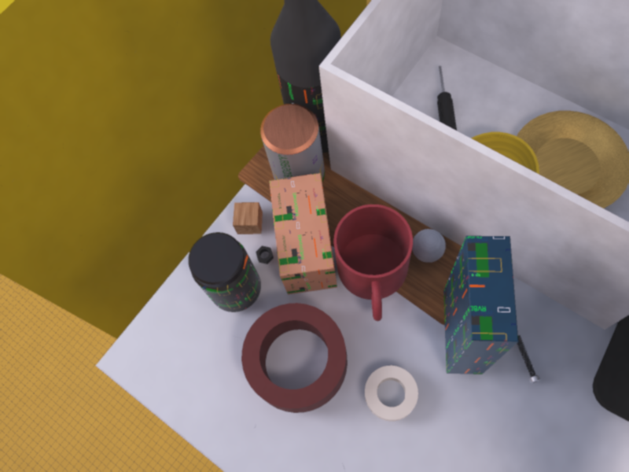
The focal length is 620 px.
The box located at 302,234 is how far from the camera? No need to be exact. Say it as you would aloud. seven hundred two millimetres
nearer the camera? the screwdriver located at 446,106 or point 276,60 point 276,60
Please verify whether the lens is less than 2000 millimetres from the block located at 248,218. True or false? true
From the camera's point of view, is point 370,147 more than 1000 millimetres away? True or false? false
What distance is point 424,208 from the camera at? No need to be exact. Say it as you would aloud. seven hundred thirty-eight millimetres
